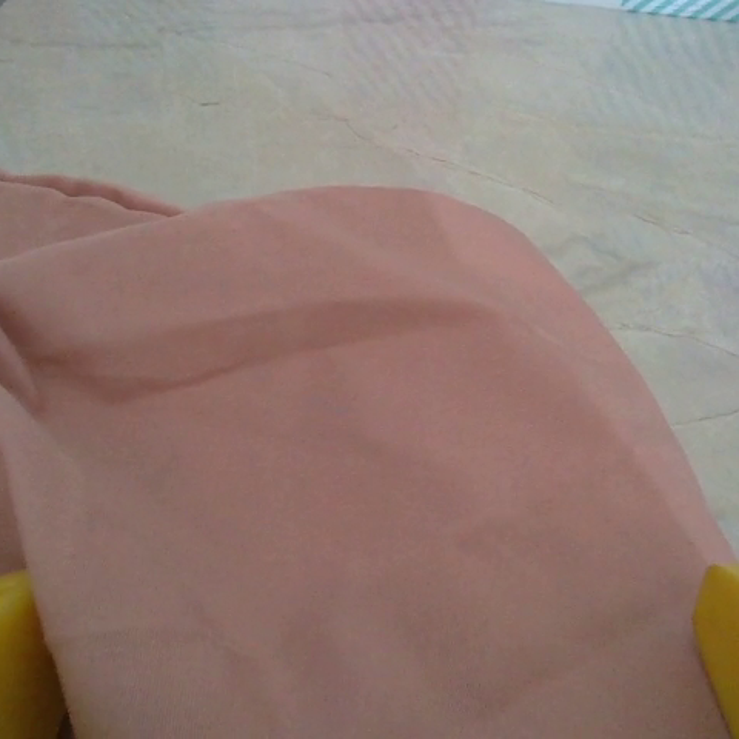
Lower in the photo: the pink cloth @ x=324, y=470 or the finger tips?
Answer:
the finger tips
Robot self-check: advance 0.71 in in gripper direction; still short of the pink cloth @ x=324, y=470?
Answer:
yes
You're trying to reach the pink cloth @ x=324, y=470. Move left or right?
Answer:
left
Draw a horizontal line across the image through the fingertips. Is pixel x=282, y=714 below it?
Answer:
yes
